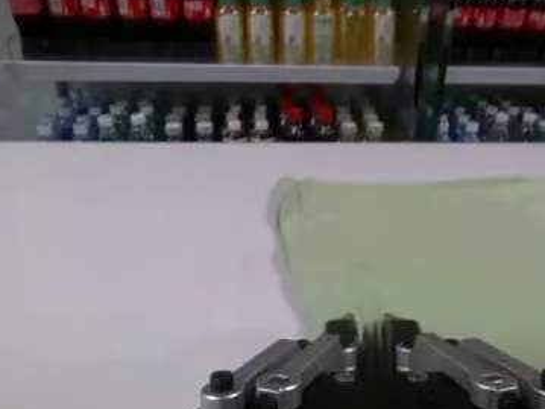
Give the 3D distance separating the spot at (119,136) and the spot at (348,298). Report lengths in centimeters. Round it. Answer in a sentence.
The actual distance between the spot at (119,136) and the spot at (348,298) is close to 104 centimetres.

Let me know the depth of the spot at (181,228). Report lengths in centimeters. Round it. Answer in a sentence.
The camera is separated from the spot at (181,228) by 38 centimetres.

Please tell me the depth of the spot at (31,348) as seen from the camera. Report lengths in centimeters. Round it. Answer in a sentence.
The spot at (31,348) lies at roughly 28 centimetres from the camera.

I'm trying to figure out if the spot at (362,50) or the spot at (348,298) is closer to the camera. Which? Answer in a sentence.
Looking at the spot at (362,50) and the spot at (348,298), what sits nearer the lens is the spot at (348,298).

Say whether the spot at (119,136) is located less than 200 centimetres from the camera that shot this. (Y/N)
Y

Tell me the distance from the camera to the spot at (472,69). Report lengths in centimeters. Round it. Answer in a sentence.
The distance between the lens and the spot at (472,69) is 117 centimetres.

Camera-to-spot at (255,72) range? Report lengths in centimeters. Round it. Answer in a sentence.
The distance between the lens and the spot at (255,72) is 117 centimetres.

